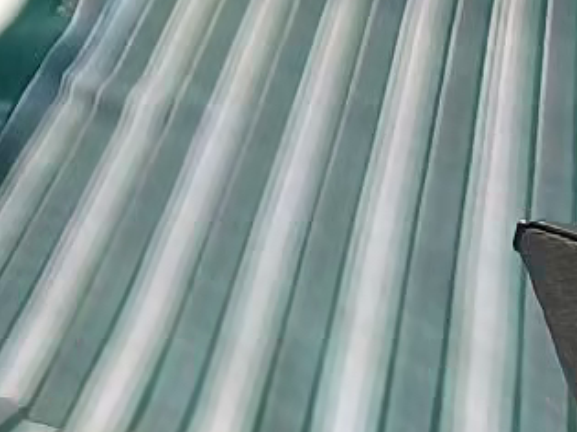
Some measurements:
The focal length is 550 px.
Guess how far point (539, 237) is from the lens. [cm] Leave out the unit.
10.2
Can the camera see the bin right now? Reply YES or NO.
NO
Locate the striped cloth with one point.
(341, 211)
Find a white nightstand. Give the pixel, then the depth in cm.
Not visible
